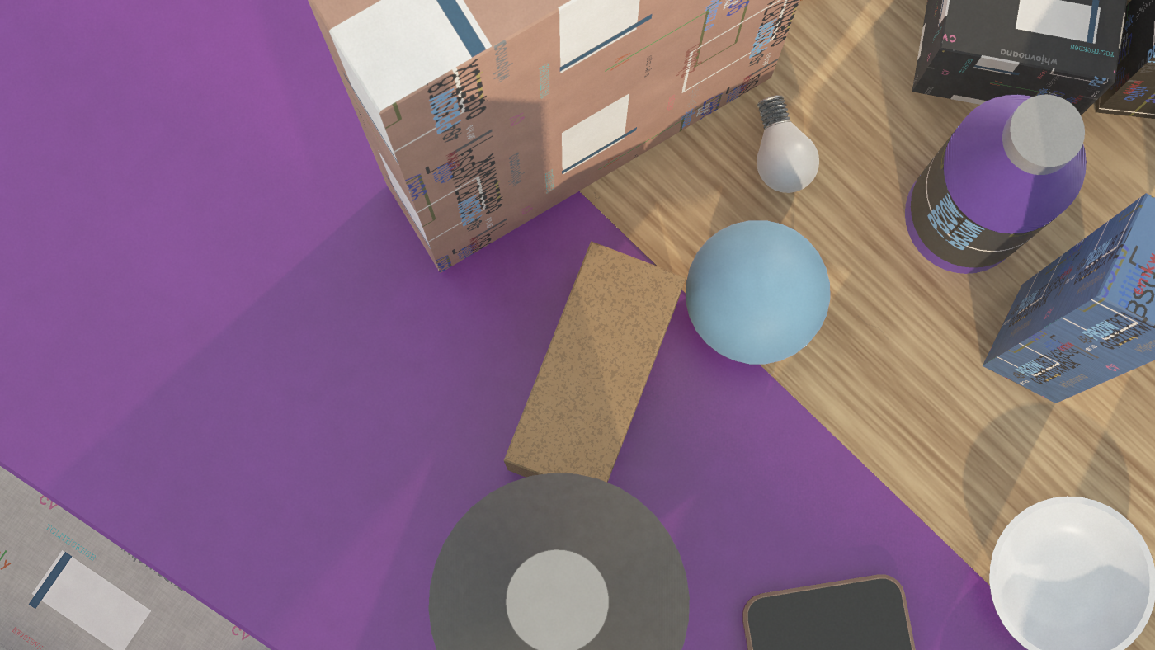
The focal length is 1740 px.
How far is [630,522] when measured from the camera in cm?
57.6

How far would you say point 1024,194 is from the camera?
0.72 meters

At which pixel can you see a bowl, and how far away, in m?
(1072, 576), 0.815 m

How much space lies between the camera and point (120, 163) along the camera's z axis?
0.85 m

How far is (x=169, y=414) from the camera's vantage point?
0.83 m

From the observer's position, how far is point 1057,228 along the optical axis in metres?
0.85

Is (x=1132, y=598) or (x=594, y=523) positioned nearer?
(x=594, y=523)

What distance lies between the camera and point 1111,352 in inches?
27.95

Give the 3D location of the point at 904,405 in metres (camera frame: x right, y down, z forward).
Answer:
(0.156, 0.038, 0.832)

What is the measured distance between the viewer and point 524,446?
2.540 ft

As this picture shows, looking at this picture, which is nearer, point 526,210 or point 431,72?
point 431,72

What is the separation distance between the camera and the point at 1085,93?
81.2cm

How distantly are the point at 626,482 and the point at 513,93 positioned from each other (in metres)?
0.25

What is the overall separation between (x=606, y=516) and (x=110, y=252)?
0.37 metres

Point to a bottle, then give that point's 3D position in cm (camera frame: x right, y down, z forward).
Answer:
(997,181), at (17.5, -6.0, 72.5)

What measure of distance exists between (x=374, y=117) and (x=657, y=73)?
0.16 meters

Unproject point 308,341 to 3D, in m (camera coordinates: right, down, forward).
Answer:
(-0.129, 0.008, 0.837)

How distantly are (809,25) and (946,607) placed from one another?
0.953 feet

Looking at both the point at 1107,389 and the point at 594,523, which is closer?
the point at 594,523
